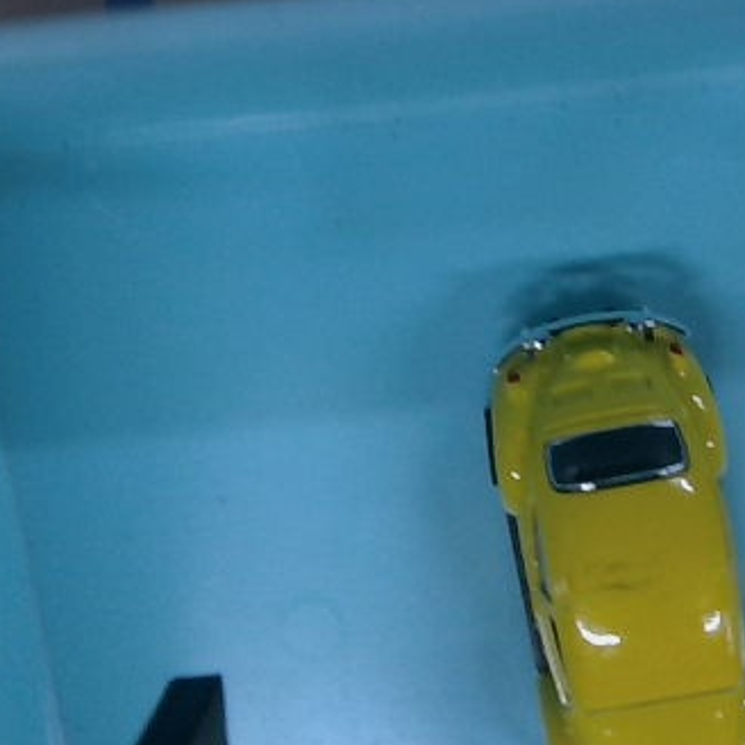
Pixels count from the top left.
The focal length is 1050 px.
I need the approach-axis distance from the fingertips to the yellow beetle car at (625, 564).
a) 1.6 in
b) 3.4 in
a) 1.6 in
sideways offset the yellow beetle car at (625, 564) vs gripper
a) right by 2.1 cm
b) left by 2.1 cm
a) right by 2.1 cm
